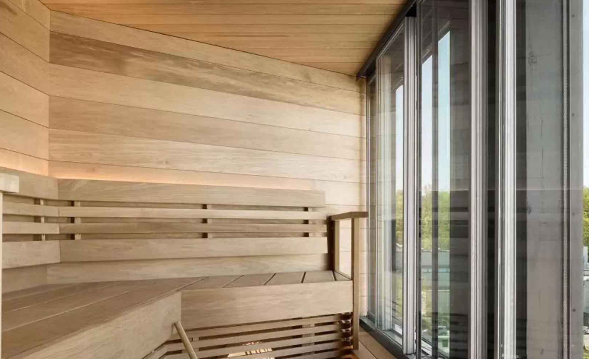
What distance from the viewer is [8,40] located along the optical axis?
297 cm

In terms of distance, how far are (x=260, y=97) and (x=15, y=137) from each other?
144cm

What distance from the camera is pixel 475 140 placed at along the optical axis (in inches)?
80.1

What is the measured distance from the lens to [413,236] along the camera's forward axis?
9.47 feet

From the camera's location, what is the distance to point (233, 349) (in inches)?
118

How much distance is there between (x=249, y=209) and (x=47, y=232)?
1136 millimetres

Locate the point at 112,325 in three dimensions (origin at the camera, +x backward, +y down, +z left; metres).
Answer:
(-1.98, 0.42, 0.52)

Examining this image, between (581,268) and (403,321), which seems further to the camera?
(403,321)

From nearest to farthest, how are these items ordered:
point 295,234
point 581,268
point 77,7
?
point 581,268, point 77,7, point 295,234

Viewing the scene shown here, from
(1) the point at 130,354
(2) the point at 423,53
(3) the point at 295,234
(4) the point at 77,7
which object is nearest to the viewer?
(1) the point at 130,354

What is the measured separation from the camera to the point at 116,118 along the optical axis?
11.6 ft

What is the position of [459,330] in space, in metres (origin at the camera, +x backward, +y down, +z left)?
(-2.16, 0.50, -0.54)

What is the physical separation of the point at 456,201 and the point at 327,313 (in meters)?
1.24

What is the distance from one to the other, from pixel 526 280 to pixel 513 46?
0.62 meters

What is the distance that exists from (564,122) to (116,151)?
2522mm

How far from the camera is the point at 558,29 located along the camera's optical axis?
60.6 inches

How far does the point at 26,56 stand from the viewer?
10.3 ft

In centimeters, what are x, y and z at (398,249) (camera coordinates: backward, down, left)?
(-318, 34, -50)

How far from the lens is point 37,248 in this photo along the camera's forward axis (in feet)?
9.80

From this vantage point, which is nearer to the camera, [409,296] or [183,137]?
[409,296]

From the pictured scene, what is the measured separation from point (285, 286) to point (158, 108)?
1216mm

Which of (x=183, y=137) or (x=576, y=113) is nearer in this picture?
(x=576, y=113)

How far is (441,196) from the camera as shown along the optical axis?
8.04 ft
